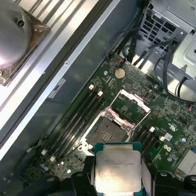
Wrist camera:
Q1. Out of the spot at pixel [87, 147] and the chip located at [118, 167], which one is the farther away?
1. the chip located at [118, 167]
2. the spot at pixel [87, 147]
A1. 2. the spot at pixel [87, 147]

Q2. Distance of the cpu cover located at [142, 106] from camera < 600 mm?
1. No
2. Yes
A2. 2. Yes

Q3. depth of the spot at pixel [157, 163]
1. 295 mm
2. 599 mm
A3. 1. 295 mm

Q4. The spot at pixel [61, 44]: more than 160 mm from the lens or not?
1. No
2. Yes
A4. 2. Yes

Q5. Work out how far the spot at pixel [62, 48] is from the camera's viewpoint.
1. 26 mm
2. 91 mm
3. 48 mm
4. 172 mm
A5. 4. 172 mm

Q6. In this picture, how far from the camera is the spot at pixel [157, 76]?
1. 319 mm
2. 80 mm
3. 638 mm
4. 159 mm
A6. 1. 319 mm

